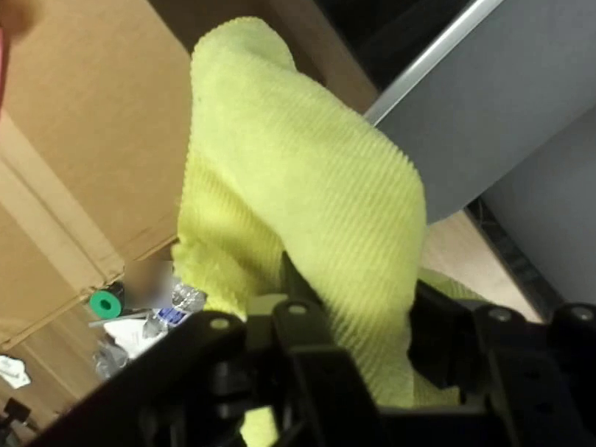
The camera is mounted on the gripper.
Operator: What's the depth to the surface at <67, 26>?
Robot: 34.5 cm
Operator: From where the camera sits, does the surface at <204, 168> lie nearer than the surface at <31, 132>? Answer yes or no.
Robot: yes
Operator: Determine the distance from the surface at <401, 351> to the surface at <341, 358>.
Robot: 4.0 cm
